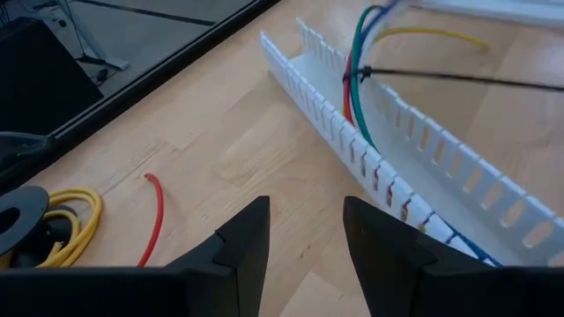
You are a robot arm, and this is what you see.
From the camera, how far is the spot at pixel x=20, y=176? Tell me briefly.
The camera sees the spot at pixel x=20, y=176 at a depth of 30 centimeters.
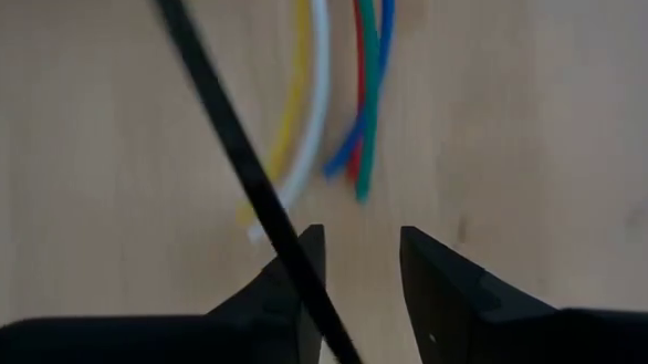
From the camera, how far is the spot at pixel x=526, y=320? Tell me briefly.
The camera sees the spot at pixel x=526, y=320 at a depth of 5 centimeters.
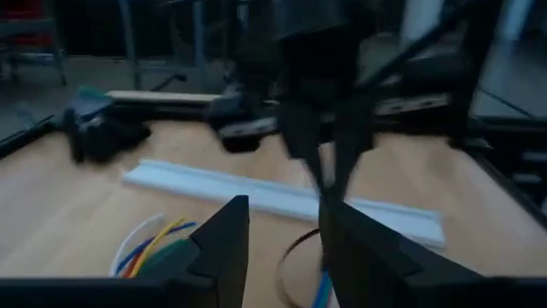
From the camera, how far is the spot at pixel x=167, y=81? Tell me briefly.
The camera sees the spot at pixel x=167, y=81 at a depth of 337 centimeters.
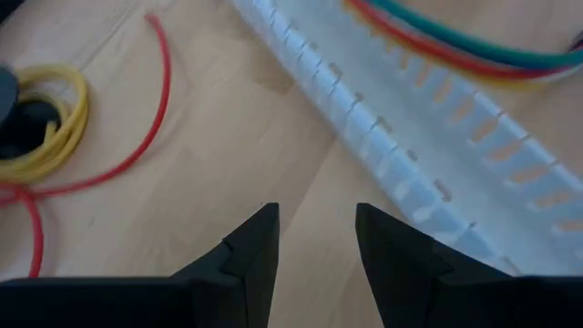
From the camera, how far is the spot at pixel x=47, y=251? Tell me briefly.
The camera sees the spot at pixel x=47, y=251 at a depth of 18 centimeters.
